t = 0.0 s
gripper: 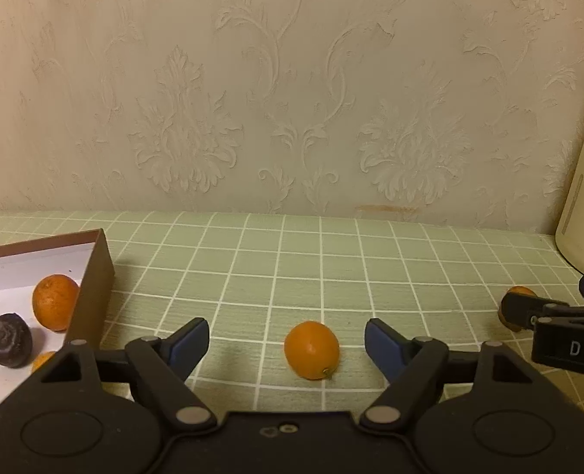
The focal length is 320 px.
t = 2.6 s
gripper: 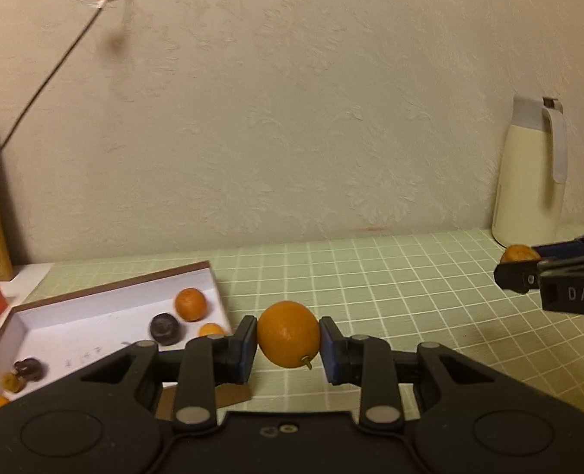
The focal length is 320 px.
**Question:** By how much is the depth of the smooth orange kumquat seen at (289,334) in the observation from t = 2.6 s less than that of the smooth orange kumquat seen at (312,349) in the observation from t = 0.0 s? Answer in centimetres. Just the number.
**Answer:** 3.2

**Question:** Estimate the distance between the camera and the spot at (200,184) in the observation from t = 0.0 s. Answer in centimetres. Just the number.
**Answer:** 36.9

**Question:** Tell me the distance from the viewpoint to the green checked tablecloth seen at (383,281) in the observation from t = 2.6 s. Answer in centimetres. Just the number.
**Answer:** 43.6

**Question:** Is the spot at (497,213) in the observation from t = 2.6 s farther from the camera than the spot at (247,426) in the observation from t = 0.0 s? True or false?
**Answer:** True.

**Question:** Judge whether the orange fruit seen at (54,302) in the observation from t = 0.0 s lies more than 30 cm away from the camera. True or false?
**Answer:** False.

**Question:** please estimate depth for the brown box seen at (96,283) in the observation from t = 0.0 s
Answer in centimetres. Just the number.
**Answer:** 20.1

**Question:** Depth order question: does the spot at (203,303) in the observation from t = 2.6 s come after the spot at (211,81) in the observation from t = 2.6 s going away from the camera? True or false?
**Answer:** False.

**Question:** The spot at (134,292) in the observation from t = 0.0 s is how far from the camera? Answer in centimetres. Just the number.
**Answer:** 23.7

